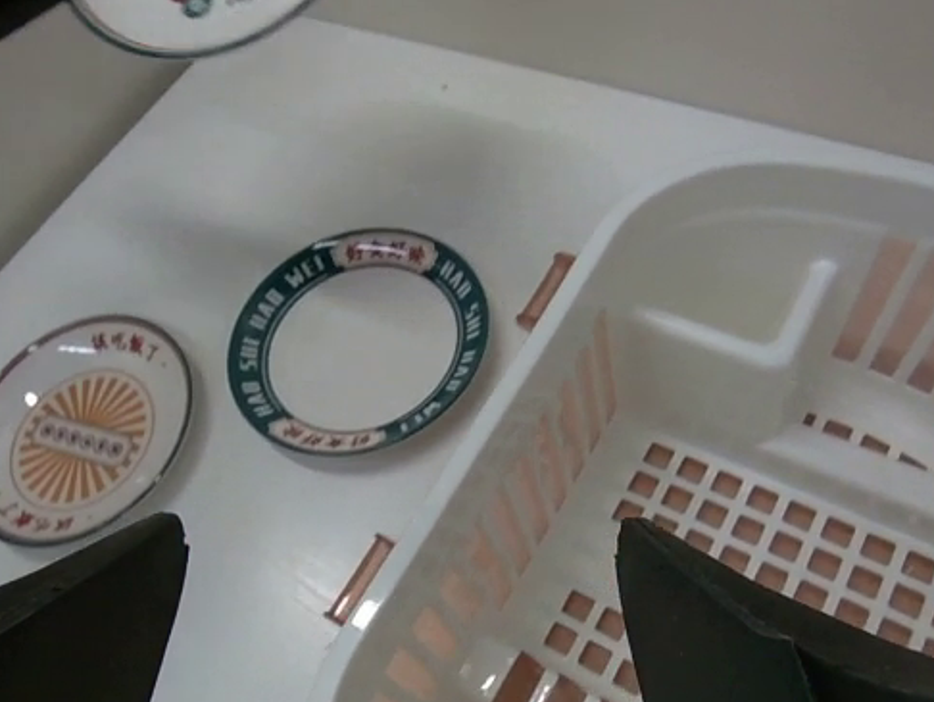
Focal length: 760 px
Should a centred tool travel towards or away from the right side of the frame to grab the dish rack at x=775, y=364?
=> towards
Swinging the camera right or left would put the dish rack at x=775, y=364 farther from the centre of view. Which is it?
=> left
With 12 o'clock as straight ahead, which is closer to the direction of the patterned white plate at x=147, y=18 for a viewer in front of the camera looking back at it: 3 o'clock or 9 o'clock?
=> 3 o'clock
